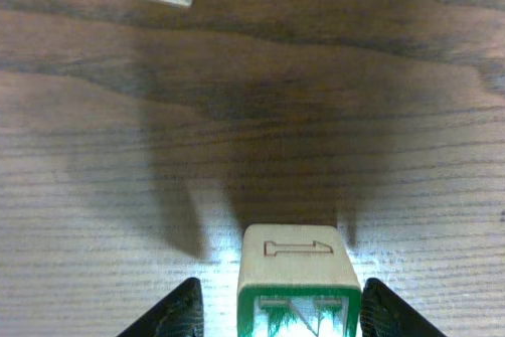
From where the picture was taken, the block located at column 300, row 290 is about 7.7 cm away.
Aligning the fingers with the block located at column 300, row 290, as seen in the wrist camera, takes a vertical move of 1.5 cm up.
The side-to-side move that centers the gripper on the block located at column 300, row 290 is 0.6 cm to the right.
